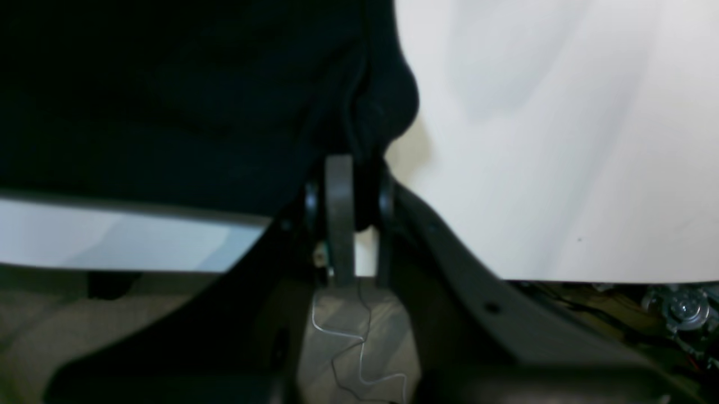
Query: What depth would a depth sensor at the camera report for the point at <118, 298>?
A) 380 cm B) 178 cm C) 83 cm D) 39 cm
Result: C
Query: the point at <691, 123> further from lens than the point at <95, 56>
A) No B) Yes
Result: B
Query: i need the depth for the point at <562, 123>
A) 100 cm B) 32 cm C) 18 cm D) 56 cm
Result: C
